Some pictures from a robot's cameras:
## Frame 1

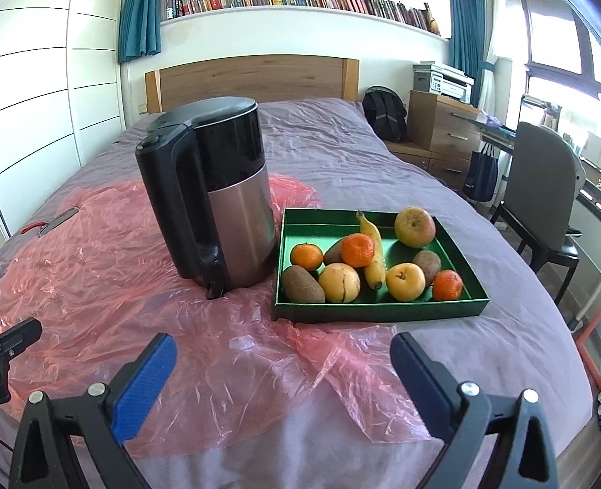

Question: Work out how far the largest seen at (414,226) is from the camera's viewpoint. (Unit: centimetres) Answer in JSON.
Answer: {"answer_cm": 39.0}

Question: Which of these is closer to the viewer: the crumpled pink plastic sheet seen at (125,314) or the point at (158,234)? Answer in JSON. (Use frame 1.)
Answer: {"answer": "crumpled pink plastic sheet seen at (125,314)"}

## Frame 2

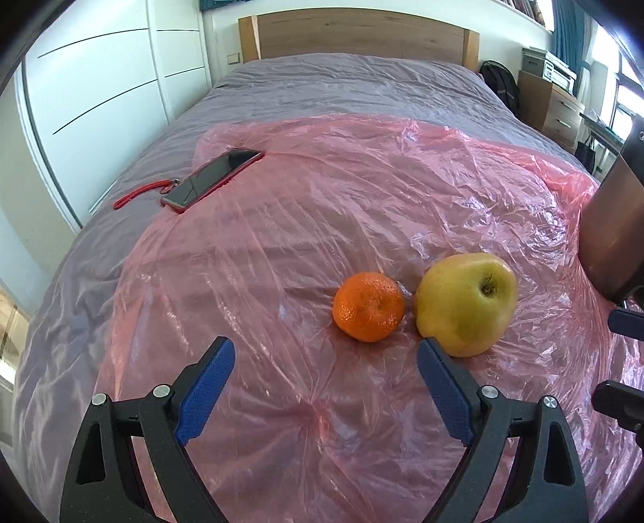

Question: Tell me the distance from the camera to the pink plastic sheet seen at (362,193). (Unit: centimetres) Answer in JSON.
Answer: {"answer_cm": 22.1}

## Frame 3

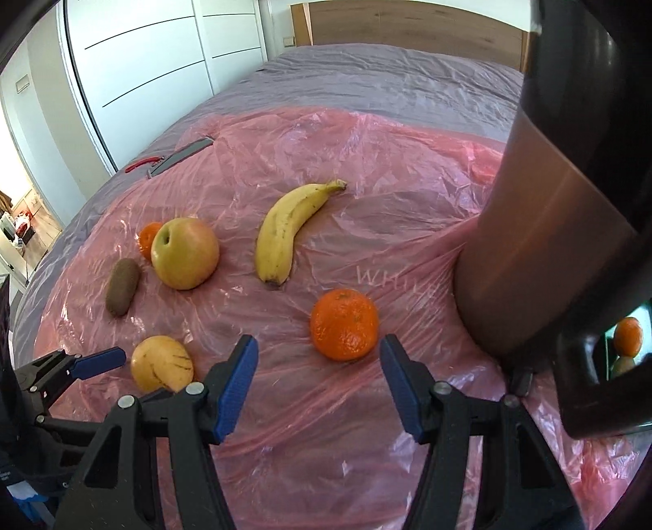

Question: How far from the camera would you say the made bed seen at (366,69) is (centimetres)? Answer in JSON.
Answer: {"answer_cm": 77.1}

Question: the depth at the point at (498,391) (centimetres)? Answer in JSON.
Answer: {"answer_cm": 12.7}

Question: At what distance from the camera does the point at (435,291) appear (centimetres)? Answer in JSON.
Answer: {"answer_cm": 18.8}

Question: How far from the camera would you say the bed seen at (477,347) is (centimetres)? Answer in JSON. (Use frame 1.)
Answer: {"answer_cm": 23.6}

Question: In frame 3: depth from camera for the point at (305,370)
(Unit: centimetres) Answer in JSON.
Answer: {"answer_cm": 16.0}

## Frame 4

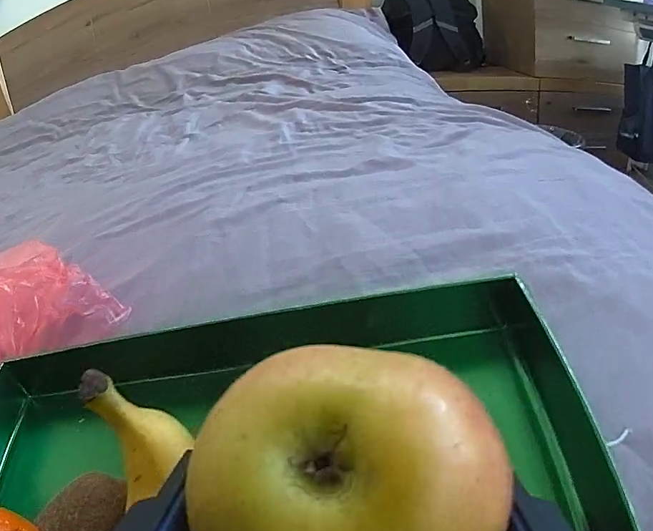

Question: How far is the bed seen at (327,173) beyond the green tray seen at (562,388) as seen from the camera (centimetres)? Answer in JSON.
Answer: {"answer_cm": 26.4}

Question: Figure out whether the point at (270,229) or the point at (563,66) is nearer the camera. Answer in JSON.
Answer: {"answer": "point at (270,229)"}

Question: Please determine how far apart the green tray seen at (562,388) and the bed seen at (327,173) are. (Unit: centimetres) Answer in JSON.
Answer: {"answer_cm": 30.9}

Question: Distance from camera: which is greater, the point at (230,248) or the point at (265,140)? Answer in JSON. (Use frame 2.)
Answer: {"answer": "point at (265,140)"}

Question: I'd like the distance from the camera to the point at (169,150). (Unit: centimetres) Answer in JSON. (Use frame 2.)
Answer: {"answer_cm": 38.8}

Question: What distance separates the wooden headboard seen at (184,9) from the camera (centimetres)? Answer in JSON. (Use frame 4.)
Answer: {"answer_cm": 133.2}

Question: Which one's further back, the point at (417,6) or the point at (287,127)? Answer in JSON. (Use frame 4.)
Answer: {"answer": "point at (417,6)"}

